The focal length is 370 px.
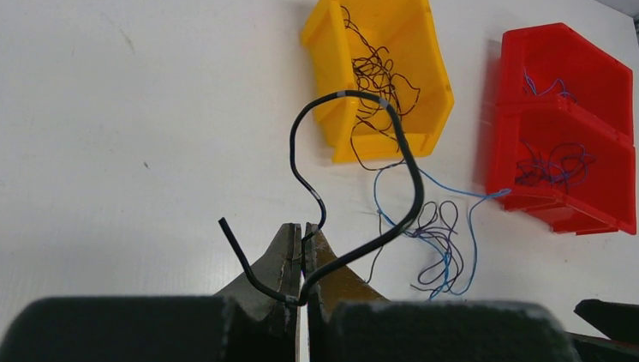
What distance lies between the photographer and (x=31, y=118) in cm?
29.1

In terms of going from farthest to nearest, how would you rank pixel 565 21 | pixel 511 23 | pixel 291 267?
pixel 565 21
pixel 511 23
pixel 291 267

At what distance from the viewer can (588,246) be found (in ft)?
1.708

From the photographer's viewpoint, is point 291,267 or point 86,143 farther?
point 86,143

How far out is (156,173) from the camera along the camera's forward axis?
319 millimetres

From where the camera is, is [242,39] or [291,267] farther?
[242,39]

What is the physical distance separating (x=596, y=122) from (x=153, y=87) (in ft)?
1.642

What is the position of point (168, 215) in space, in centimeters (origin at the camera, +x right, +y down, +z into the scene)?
(-13.0, 3.0, 31.5)

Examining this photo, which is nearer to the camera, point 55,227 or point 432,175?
point 55,227

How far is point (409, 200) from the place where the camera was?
0.418m

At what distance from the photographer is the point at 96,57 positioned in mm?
322

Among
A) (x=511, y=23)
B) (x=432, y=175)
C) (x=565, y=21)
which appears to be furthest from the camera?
(x=565, y=21)

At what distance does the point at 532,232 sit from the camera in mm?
483

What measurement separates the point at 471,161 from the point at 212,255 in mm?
332

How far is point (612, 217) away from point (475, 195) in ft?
0.485

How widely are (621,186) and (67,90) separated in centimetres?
61.6

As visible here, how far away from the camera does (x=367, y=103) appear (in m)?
0.421

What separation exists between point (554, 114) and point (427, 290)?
0.260 metres

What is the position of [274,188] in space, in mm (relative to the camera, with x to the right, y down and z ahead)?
(-44, 7, 359)

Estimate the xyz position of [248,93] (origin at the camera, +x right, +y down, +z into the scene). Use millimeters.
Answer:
(-71, -87, 372)

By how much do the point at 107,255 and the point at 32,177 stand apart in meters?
0.084

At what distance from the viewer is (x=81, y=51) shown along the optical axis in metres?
0.319

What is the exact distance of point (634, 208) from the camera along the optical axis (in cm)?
45.0
